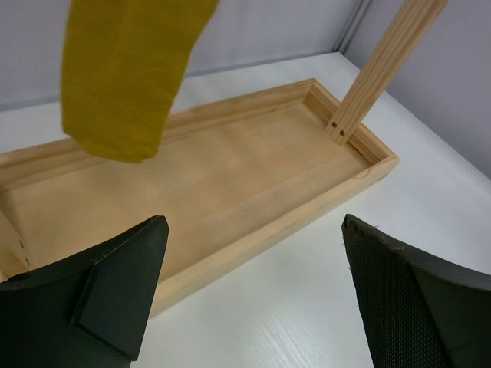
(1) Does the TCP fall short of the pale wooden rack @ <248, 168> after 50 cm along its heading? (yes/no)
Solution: No.
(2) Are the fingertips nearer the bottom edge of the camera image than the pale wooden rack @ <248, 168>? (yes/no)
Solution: Yes.
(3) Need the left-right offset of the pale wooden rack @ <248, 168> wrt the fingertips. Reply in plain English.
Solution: The TCP must translate sideways to align with the pale wooden rack @ <248, 168>, by 0.6 cm left.
